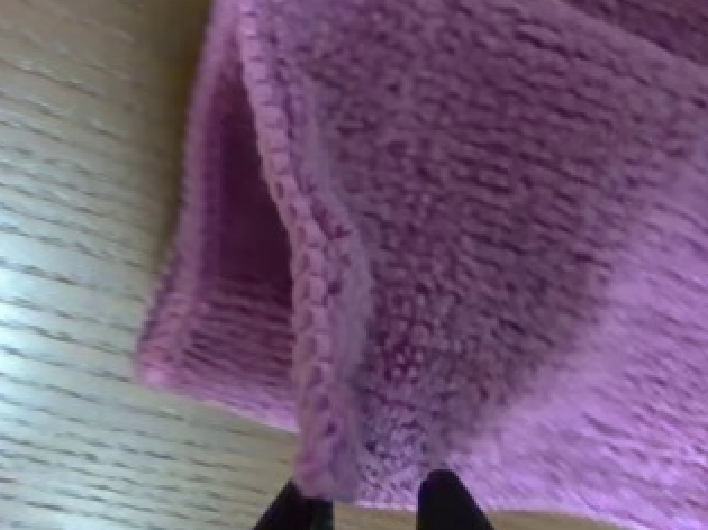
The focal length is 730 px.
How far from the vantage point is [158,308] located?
0.394 ft

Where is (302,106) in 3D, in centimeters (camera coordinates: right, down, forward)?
(-0.8, -2.4, 10.8)

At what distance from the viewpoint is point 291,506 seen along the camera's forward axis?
0.081 metres

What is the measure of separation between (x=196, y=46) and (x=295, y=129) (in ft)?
0.076

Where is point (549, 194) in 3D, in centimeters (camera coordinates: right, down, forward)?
(3.3, -1.2, 12.4)

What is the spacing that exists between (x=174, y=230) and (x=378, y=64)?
1.73 inches

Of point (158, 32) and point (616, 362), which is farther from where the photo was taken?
point (616, 362)

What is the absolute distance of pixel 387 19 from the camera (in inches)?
4.29

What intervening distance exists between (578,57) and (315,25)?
0.044 meters

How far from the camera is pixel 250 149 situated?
111 mm

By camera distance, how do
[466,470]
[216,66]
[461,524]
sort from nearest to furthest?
[461,524] → [216,66] → [466,470]

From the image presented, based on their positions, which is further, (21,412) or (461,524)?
(21,412)

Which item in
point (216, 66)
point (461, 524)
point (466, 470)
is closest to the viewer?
point (461, 524)

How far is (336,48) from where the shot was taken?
109 mm

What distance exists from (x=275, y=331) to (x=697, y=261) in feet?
0.260

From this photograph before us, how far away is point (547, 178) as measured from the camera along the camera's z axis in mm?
123

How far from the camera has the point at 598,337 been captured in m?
0.134

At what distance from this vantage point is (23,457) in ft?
0.426

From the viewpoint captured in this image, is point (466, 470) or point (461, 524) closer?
point (461, 524)

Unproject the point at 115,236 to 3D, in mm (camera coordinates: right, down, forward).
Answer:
(-39, -5, 122)

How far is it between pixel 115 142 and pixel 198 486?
6.6cm

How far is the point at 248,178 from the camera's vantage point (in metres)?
0.113
